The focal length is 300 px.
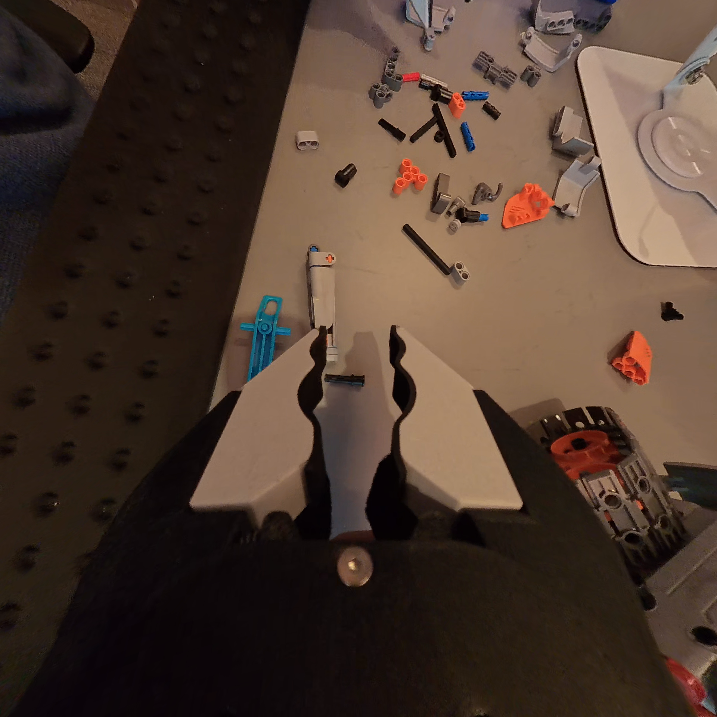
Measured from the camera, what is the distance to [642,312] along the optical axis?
0.241 metres

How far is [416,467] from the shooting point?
0.070 meters

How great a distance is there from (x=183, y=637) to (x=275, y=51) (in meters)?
0.297

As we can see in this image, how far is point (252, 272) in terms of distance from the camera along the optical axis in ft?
0.624

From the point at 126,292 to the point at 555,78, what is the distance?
0.392 metres

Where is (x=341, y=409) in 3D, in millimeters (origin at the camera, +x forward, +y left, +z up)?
(184, 11, -31)

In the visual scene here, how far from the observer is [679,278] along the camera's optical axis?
25.5cm

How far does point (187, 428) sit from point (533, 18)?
0.454 m

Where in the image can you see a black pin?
(344, 380)

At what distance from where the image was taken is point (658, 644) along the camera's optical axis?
0.289 feet

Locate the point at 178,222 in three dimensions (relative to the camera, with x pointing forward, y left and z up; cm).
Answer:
(16.6, 9.9, 7.5)

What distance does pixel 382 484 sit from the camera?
17.9 centimetres

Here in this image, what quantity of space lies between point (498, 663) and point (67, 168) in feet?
0.896

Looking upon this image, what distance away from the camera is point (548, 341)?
0.723ft

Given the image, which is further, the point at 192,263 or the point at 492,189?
the point at 492,189

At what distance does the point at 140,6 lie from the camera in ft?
0.612

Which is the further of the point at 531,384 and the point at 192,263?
the point at 531,384

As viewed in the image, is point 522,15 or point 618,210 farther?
point 522,15
